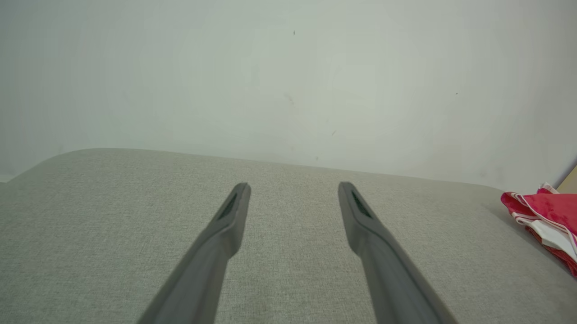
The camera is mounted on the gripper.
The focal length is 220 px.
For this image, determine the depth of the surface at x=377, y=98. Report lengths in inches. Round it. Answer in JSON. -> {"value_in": 27}
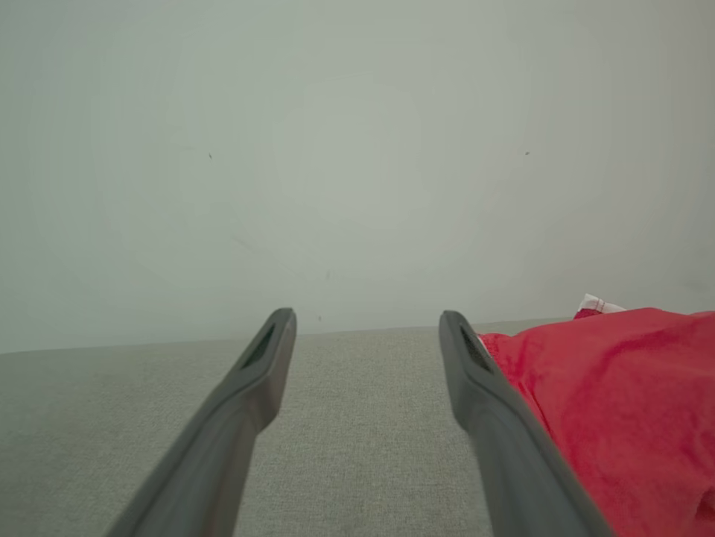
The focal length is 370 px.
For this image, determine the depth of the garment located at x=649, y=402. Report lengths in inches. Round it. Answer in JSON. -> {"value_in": 9}
